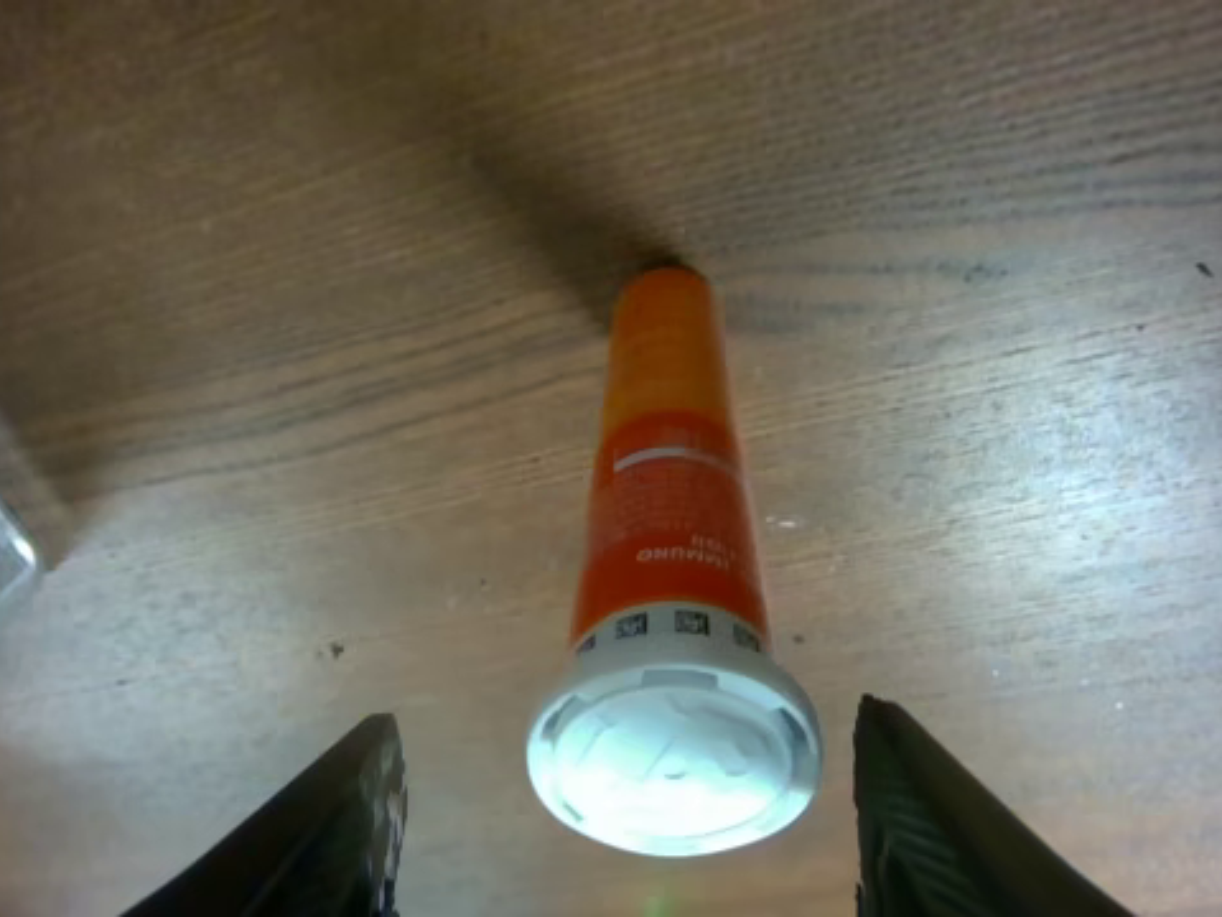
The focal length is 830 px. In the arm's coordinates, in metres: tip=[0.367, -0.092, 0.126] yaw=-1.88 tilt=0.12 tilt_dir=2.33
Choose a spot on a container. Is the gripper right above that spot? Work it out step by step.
Container: pixel (673, 734)
Going straight down, the gripper lands at: (594, 755)
Error right in the picture: about 0.008 m
Error up in the picture: about 0.004 m
Picture right, in the arm's axes = (cos(yaw), sin(yaw)) = (cos(-1.88), sin(-1.88)) = (-0.304, -0.953)
Picture up, in the arm's axes = (-sin(yaw), cos(yaw)) = (0.953, -0.304)
Move = error right * picture right + error up * picture up = 0.008 * (-0.304, -0.953) + 0.004 * (0.953, -0.304) = (0.001, -0.009) m
New position = tip + move = (0.367, -0.092) + (0.001, -0.009) = (0.368, -0.101) m
Distance to move = sqrt(0.001^2 + (-0.009)^2) = 0.009 m
Lined up (within 0.02 m)? 0.009 < 0.02, so yes
